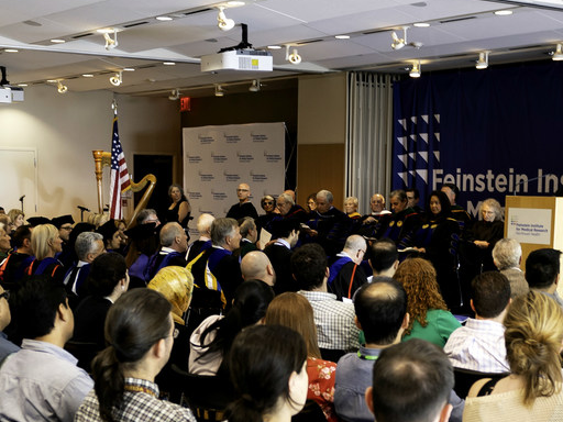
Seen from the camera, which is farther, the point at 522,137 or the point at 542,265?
the point at 522,137

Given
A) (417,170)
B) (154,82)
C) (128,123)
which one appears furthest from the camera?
(128,123)

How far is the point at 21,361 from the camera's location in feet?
9.20

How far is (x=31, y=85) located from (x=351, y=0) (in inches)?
394

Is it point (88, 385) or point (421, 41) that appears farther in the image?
point (421, 41)

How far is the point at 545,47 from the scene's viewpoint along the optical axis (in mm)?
9065

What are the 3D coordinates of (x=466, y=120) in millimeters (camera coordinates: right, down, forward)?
(2560, -1254, 10704)

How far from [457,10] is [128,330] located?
5699 mm

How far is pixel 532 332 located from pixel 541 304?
0.14m

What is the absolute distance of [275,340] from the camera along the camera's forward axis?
2.08 meters

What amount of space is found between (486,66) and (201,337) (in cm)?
709

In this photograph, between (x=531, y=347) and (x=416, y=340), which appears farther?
(x=531, y=347)

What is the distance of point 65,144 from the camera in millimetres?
15915

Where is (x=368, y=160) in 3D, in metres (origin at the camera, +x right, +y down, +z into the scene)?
(1.34, -0.76, 11.87)

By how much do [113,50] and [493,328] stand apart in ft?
24.9

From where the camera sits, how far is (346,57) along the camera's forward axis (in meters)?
10.3

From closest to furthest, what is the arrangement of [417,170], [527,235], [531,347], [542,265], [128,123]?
[531,347]
[542,265]
[527,235]
[417,170]
[128,123]

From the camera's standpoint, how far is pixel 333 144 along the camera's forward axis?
38.7 ft

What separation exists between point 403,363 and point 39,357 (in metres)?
1.53

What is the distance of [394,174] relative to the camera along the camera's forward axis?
11557 mm

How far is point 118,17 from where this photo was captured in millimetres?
7796

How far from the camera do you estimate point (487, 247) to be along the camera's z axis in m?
8.73

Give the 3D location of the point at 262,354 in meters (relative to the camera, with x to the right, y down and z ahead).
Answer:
(-0.05, 0.38, 2.04)
